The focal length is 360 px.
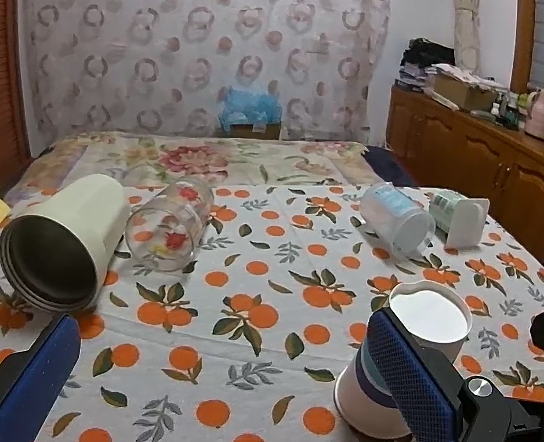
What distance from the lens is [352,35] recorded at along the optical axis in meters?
2.05

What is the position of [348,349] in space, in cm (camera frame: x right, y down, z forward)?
(6.1, 9.9, 26.0)

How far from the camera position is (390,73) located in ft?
7.41

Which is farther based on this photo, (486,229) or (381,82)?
(381,82)

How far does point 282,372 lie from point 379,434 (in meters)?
0.08

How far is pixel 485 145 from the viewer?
4.892 feet

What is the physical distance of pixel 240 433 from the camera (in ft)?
0.63

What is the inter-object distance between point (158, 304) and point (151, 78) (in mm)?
2050

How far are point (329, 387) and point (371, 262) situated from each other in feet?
0.54

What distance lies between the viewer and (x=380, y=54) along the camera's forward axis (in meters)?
2.15

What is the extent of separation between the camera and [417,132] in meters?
2.08

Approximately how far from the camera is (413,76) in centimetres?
210.0

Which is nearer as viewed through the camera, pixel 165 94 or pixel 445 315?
pixel 445 315

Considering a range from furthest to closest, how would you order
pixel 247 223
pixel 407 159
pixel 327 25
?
pixel 407 159 > pixel 327 25 > pixel 247 223

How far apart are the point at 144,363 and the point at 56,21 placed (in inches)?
90.66

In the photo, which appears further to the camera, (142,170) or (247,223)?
(142,170)

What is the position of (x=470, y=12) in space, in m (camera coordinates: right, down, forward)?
(1.320, -1.294, 1.735)

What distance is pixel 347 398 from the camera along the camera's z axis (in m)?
0.20

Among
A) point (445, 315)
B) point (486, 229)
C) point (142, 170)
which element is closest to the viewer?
point (445, 315)

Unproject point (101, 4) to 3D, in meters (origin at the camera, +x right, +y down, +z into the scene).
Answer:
(-0.990, -1.316, 1.686)

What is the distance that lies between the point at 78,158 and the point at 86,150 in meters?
0.10

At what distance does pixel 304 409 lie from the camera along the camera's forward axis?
21.1 cm

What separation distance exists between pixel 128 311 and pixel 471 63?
7.810 feet
